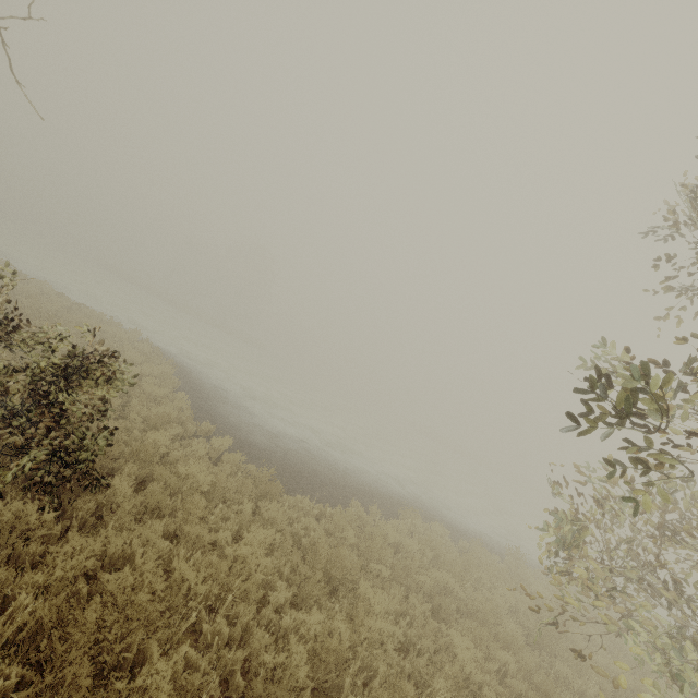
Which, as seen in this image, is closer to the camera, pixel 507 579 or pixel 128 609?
pixel 128 609

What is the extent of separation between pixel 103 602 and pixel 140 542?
3.11ft

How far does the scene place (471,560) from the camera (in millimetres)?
9719

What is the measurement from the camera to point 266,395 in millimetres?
22438

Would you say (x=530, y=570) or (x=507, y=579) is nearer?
(x=507, y=579)

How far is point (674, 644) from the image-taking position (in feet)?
17.1

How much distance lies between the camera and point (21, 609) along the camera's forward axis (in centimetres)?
320

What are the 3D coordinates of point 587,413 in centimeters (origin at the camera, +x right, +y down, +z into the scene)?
(227, 62, 332)

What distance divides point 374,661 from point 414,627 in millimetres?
1750

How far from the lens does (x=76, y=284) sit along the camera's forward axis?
27188 millimetres

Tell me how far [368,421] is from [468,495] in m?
15.0

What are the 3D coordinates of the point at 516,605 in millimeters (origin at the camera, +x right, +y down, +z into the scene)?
(4306, 6606, 8977)

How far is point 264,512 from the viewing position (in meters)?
7.00

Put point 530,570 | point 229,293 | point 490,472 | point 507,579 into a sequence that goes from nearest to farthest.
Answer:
point 507,579
point 530,570
point 490,472
point 229,293

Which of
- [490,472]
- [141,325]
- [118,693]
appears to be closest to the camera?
[118,693]

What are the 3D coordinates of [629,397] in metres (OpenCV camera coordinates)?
(2.15, 0.37, 2.67)

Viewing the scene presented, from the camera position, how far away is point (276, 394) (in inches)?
985

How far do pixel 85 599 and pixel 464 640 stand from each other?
6.05 metres

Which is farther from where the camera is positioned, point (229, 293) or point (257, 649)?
point (229, 293)

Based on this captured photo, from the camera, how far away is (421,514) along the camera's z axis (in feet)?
46.0

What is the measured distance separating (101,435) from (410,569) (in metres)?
7.03
